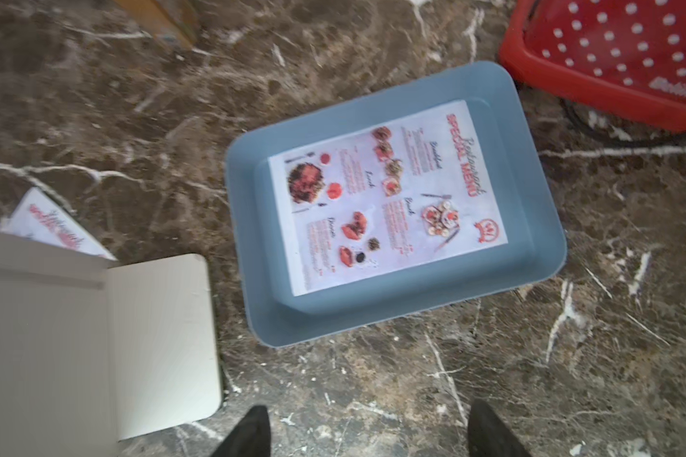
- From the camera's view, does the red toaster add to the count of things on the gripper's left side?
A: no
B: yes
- A
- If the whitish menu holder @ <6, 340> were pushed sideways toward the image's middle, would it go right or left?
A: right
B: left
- A
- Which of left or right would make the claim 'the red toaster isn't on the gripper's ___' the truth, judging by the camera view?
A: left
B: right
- A
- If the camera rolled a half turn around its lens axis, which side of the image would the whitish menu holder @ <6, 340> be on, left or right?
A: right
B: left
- A
